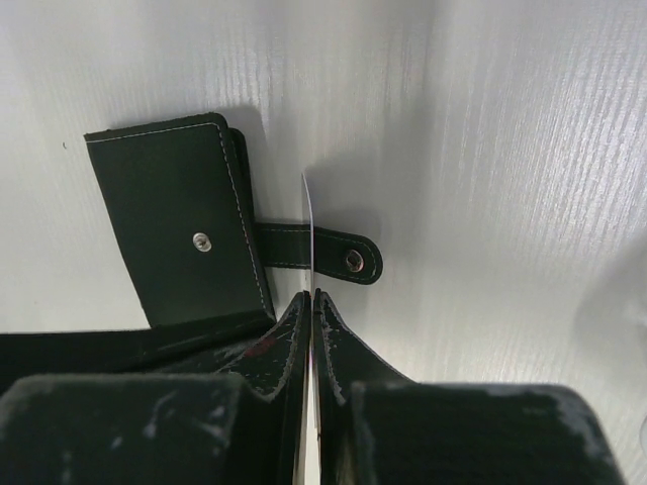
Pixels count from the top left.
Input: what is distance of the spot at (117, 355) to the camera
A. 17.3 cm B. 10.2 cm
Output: B.
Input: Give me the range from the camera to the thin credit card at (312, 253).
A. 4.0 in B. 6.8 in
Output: B.
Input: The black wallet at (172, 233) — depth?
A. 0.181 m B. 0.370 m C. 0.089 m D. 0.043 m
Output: A.
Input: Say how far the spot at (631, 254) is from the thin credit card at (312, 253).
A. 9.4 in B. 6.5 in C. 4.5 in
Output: C.
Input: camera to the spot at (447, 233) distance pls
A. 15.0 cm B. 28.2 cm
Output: A.
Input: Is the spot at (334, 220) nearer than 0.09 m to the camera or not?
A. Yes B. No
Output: B.
